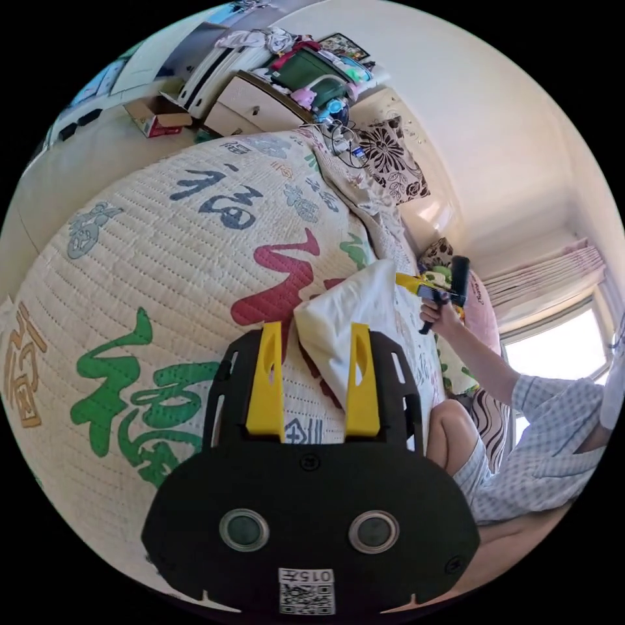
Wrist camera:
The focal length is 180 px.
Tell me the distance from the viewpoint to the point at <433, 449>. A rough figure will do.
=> 17 inches.
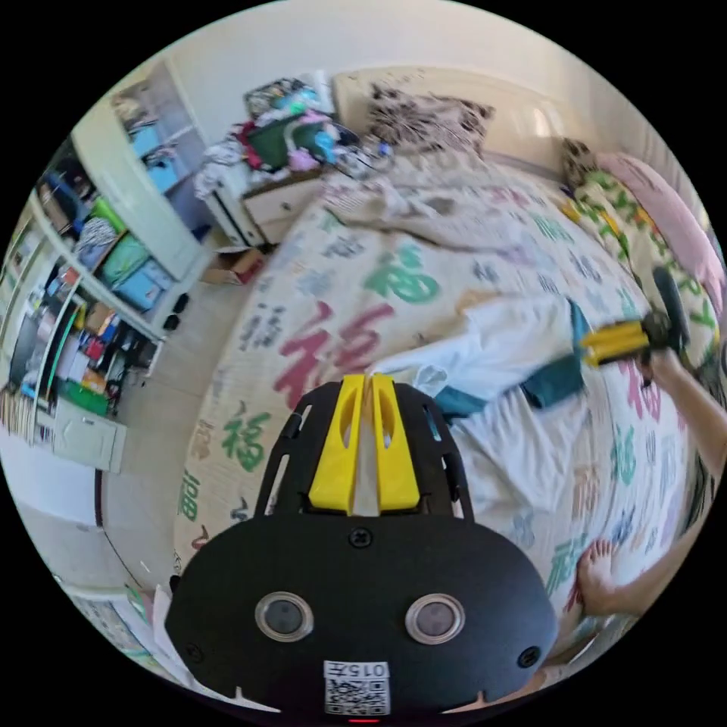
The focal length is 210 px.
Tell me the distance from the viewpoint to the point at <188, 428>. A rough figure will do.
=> 39 inches.
